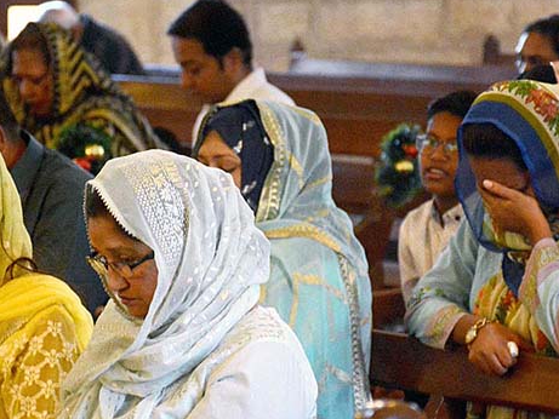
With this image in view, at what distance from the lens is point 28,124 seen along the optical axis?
192 inches

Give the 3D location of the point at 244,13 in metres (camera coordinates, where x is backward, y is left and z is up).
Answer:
(-10.93, 0.27, 1.49)

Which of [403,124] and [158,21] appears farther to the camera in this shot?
[158,21]

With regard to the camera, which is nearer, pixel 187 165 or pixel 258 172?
pixel 187 165

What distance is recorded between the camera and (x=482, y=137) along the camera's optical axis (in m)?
3.11

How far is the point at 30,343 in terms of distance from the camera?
262cm

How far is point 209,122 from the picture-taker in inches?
141

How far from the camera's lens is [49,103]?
15.7 ft

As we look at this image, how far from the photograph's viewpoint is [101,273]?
2.39m

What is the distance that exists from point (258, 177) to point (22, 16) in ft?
25.4

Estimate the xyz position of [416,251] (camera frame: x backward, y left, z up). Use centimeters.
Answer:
(-410, -39, -12)

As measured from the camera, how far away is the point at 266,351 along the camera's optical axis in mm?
2314

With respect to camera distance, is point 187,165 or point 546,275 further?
point 546,275

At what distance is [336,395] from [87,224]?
974mm

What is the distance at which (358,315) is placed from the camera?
3305mm

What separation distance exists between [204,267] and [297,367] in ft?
0.74

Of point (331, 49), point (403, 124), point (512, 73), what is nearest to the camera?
point (403, 124)

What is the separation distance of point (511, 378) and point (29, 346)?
1.02 m

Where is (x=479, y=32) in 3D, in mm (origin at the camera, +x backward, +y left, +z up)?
(-10269, -1422, 1262)

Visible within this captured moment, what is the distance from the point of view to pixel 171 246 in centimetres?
232

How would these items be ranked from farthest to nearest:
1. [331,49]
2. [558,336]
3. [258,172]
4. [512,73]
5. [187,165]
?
[331,49], [512,73], [258,172], [558,336], [187,165]

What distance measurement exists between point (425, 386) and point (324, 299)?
0.30 m

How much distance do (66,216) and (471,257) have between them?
1.00 meters
